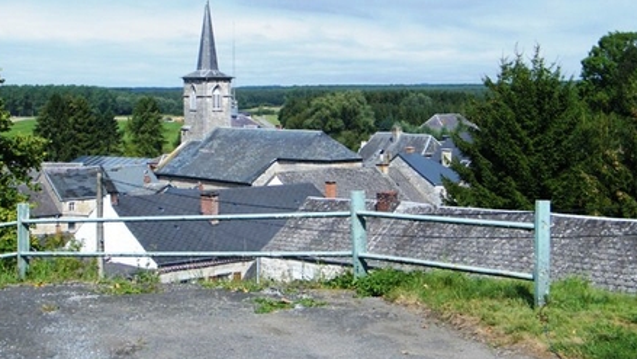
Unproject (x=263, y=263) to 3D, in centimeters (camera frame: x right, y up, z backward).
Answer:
(-147, -224, -2273)

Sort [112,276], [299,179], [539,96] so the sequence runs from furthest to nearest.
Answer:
[299,179] > [539,96] > [112,276]

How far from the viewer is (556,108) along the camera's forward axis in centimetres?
3160

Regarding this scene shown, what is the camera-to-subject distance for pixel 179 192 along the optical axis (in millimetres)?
39840

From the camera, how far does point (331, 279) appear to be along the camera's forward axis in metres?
8.96

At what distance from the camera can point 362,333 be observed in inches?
274

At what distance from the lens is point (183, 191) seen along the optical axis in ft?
136

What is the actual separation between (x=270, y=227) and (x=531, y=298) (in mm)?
27876

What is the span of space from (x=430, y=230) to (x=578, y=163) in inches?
394

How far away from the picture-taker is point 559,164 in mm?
31593

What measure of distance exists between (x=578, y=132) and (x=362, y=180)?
2493 cm

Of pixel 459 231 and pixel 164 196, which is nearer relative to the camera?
pixel 459 231

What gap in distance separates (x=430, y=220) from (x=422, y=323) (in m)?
0.91

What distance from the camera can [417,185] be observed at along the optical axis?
63642 mm

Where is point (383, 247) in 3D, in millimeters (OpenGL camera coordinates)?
(1815, -1898, -23911)

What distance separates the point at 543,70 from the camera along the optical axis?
31904mm

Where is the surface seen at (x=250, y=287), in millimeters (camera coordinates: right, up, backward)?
(-708, -1112, -8848)

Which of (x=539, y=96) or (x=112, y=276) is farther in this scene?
(x=539, y=96)

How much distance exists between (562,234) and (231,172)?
4241 cm

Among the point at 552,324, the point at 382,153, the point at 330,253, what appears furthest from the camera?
the point at 382,153

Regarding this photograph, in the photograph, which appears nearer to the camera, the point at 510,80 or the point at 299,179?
the point at 510,80

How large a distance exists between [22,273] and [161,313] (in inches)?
112

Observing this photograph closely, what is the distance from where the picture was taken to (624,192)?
1234 inches
